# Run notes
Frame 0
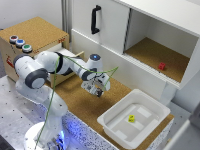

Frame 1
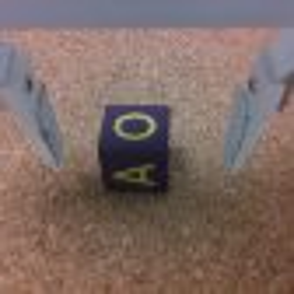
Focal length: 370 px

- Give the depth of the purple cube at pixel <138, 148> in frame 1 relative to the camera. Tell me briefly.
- About 16.0 centimeters from the camera.
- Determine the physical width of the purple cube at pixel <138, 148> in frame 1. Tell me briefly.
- Something like 2.9 centimeters.
